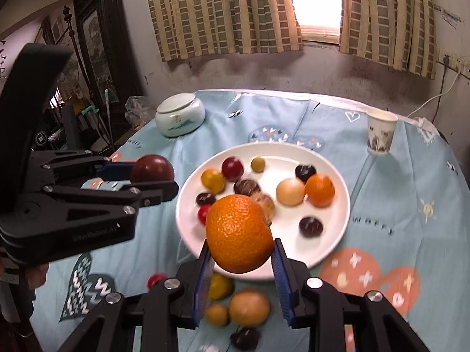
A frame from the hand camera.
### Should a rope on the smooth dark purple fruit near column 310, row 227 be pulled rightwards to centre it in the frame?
no

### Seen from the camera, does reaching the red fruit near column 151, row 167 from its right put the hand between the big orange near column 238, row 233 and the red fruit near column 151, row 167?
yes

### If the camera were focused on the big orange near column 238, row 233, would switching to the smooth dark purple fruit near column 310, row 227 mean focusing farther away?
yes

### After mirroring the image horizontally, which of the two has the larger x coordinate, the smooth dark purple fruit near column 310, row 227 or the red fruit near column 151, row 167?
the red fruit

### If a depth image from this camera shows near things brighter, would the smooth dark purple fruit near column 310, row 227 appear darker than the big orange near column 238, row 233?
yes

